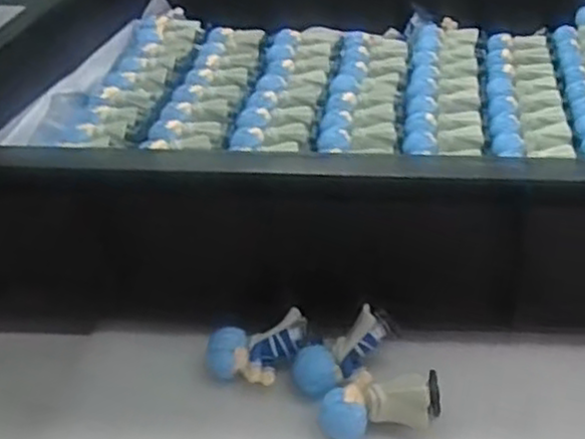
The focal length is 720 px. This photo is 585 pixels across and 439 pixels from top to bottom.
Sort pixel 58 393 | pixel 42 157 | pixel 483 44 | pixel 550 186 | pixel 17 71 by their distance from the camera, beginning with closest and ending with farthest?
pixel 550 186 < pixel 42 157 < pixel 58 393 < pixel 17 71 < pixel 483 44

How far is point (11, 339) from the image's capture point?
0.481m

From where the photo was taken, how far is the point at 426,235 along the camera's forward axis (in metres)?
0.394

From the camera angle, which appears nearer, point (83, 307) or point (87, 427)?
point (87, 427)

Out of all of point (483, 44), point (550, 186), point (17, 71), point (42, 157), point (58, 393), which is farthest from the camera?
point (483, 44)

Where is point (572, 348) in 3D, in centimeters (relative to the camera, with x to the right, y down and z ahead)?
(16.3, 7.6, 39.9)

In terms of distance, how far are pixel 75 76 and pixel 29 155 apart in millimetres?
216

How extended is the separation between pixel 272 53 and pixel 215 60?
4.9cm

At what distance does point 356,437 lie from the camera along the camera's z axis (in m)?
0.371

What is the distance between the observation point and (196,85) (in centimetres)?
60.8

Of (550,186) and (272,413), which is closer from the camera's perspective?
(550,186)

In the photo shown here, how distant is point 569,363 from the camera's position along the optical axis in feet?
1.281

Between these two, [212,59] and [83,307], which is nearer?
[83,307]

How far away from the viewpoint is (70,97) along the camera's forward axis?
585 mm

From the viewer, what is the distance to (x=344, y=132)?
528mm

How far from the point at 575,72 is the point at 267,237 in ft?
1.023

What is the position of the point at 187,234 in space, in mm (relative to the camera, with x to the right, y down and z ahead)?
(-57, 8, 424)

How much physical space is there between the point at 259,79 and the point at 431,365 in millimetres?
302

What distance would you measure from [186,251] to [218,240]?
0.069 feet

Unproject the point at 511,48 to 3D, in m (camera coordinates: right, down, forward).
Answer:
(0.192, -0.151, 0.608)

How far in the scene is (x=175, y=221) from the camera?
41.9 cm

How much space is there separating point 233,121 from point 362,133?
0.324ft

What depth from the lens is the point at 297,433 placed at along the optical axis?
1.269 feet
